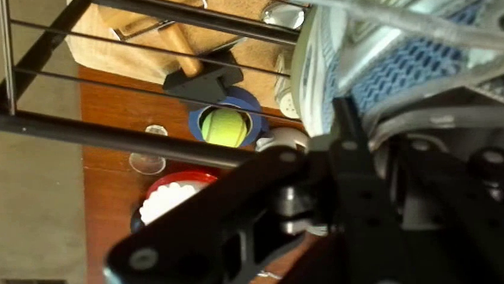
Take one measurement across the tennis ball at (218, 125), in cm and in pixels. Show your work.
Real size ≈ 6.5 cm
Edge pixels: (202, 123), (247, 130)
Apparent size = √((247 − 202)² + (130 − 123)²) = 46 px
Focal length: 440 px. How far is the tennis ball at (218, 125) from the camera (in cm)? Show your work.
Distance from the camera = focal length × real size ÷ apparent size = 440 × 6.5 ÷ 46 = 62.2 cm
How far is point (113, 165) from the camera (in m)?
0.72
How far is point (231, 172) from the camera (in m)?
0.11
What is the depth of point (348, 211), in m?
0.09
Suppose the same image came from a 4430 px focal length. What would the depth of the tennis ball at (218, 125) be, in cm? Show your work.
Distance from the camera = focal length × real size ÷ apparent size = 4430 × 6.5 ÷ 46 = 626.0 cm
